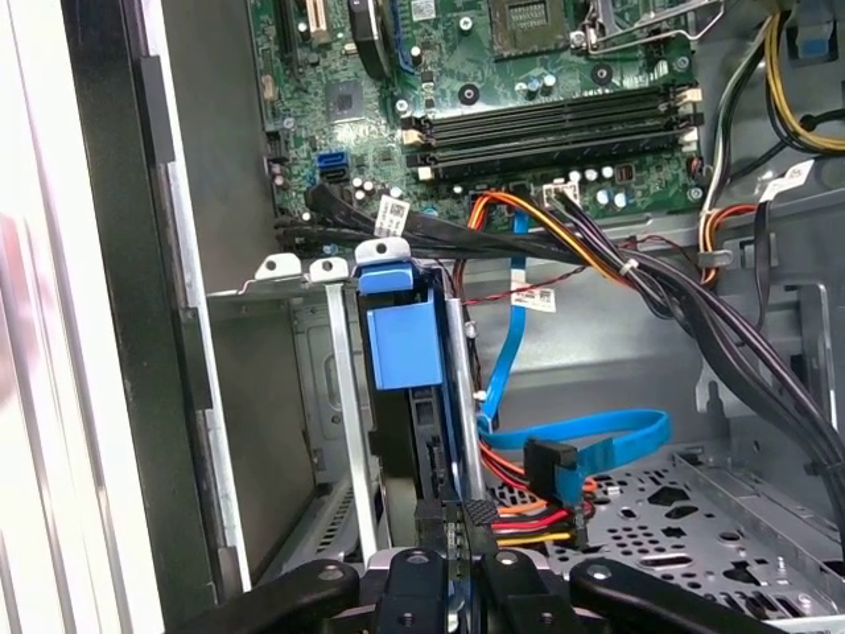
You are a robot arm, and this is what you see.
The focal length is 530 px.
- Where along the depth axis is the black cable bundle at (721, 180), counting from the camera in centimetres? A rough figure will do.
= 28
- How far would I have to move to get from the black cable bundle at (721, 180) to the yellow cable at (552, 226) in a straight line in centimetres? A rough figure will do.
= 11
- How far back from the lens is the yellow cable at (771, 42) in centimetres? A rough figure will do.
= 27
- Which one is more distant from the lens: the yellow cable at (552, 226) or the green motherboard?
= green motherboard
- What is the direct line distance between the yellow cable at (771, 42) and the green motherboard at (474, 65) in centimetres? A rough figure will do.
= 15
